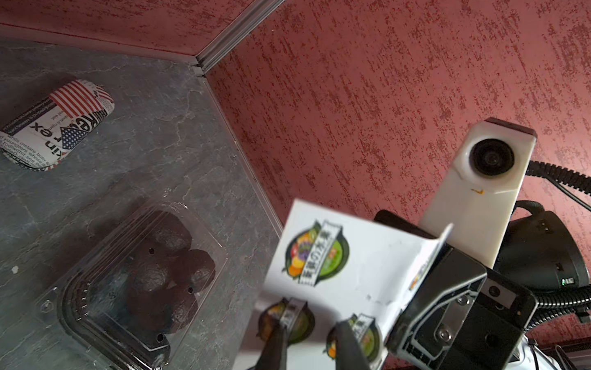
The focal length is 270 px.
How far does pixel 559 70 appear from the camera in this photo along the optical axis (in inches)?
19.54

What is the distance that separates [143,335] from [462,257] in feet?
1.09

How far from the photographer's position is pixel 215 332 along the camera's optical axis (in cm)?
48.6

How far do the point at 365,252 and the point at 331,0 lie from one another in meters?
0.68

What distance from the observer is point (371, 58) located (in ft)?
2.05

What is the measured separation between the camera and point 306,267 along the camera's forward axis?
0.09 meters

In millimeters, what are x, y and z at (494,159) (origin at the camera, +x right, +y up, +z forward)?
(114, 14, 150)

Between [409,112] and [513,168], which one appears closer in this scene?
[513,168]

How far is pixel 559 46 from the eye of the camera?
48.8 cm

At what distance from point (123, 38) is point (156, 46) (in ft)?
0.27

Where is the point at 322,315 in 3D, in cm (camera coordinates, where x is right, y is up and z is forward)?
(0.9, -4.0, 9.2)

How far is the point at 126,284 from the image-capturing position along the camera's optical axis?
0.34 m

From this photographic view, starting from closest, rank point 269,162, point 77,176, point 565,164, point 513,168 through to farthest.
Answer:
point 513,168
point 77,176
point 565,164
point 269,162

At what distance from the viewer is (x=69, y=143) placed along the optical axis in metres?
0.38

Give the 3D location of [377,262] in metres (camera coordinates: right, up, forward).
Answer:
(0.027, -0.023, 0.087)

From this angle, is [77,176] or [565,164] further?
[565,164]

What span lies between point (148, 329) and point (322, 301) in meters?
0.32

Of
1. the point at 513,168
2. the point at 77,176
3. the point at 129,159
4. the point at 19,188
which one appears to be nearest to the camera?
the point at 513,168

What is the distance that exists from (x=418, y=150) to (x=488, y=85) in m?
0.18

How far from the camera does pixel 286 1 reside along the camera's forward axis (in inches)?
26.13

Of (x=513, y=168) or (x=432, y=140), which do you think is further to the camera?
(x=432, y=140)

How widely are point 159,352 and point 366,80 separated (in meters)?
0.61

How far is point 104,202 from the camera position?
422mm
